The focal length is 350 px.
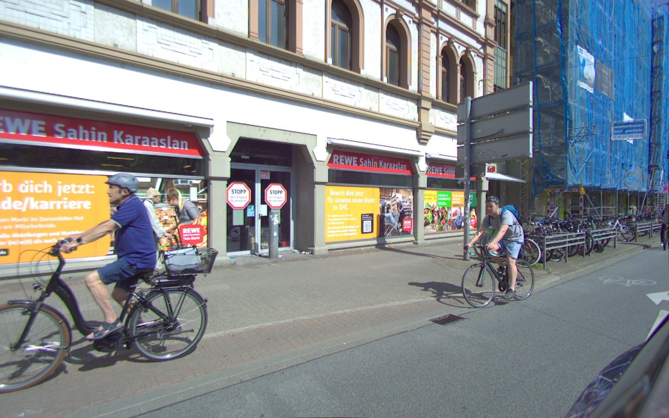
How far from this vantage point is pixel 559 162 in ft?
59.5

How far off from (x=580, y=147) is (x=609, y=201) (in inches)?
575

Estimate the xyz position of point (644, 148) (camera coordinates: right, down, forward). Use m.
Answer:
(24.34, -4.23, 26.75)

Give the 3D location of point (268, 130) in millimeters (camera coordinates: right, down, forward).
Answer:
(-1547, -1817, 8726)

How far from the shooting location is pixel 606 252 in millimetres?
11246

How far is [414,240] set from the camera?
12648mm

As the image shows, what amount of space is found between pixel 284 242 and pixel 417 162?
5614mm

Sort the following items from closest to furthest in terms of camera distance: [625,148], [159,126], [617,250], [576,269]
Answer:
[159,126]
[576,269]
[617,250]
[625,148]

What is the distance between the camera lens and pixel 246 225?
1022cm

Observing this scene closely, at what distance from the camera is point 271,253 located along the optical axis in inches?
344

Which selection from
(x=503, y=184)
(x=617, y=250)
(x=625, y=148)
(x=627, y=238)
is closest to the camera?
(x=617, y=250)

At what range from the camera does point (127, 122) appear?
691cm

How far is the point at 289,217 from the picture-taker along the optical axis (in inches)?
408

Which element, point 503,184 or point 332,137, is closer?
point 332,137

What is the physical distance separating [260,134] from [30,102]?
14.2 ft

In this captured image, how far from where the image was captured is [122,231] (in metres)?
3.00

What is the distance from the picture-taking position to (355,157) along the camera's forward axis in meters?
10.9

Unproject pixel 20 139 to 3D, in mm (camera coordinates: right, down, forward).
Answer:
(-5334, -1078, 5954)

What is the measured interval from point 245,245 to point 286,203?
6.19 feet

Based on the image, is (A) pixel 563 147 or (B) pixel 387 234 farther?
(A) pixel 563 147

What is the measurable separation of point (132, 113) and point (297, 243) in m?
5.44

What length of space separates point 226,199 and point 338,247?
3508mm

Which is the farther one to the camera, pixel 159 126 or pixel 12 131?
pixel 159 126
